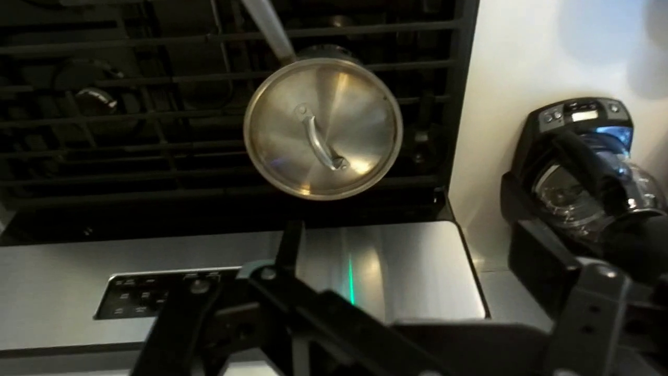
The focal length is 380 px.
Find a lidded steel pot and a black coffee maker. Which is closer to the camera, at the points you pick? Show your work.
Lidded steel pot: at (355, 120), depth ≈ 46.1 cm
Black coffee maker: at (579, 178), depth ≈ 52.3 cm
Depths: 46.1 < 52.3
Answer: lidded steel pot
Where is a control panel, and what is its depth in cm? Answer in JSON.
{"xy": [138, 294], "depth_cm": 51.7}
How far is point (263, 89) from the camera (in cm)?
43.2
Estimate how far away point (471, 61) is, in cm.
54.1
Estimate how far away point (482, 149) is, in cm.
62.8
